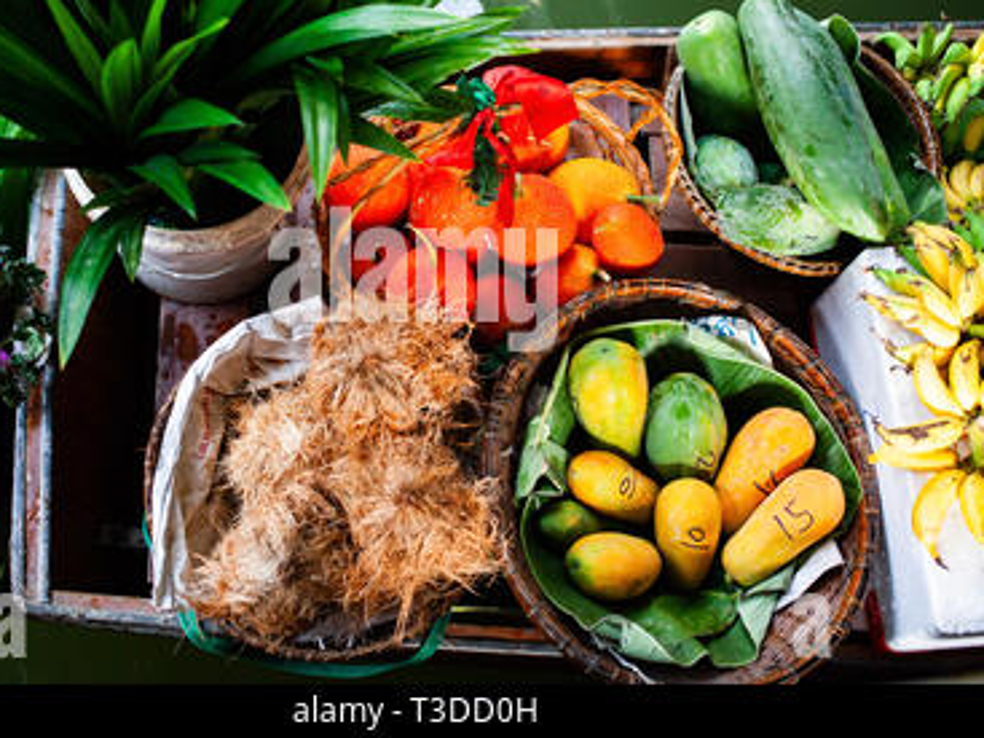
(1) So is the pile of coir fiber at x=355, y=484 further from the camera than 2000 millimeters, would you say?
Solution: no
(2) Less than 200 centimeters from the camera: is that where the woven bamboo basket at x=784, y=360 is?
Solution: yes
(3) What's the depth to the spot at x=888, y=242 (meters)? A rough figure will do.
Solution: 1.15
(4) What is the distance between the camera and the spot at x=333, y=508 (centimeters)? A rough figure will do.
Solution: 100
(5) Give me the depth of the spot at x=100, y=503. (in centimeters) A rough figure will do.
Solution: 124
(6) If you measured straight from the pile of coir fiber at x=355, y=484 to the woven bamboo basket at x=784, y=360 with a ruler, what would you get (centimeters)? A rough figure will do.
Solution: 52
